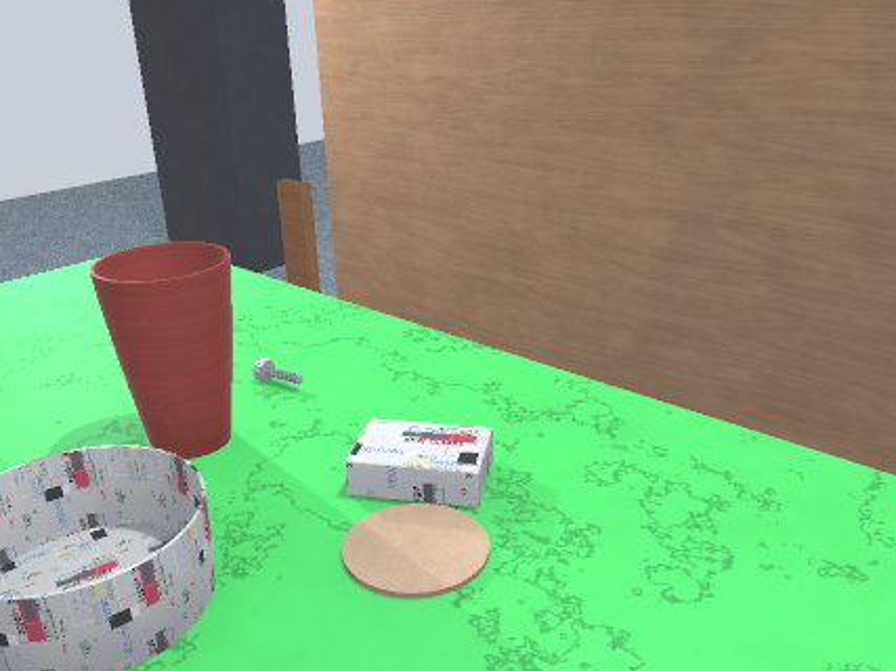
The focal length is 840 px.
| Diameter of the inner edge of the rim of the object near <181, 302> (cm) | 8.7 centimeters |
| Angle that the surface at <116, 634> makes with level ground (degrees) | 87° |
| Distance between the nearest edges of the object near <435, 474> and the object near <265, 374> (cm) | 12.0 centimeters |
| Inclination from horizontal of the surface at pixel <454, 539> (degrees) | 0° |
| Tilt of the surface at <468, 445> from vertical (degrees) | 90° |
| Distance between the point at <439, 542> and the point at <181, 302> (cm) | 22.4 centimeters |
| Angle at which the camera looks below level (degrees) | 22° |
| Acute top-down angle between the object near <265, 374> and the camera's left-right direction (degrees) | 32° |
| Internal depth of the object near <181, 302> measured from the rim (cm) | 13.6 centimeters |
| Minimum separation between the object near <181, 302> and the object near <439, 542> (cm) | 14.6 centimeters |
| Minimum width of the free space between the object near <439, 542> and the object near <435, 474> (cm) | 0.6 centimeters |
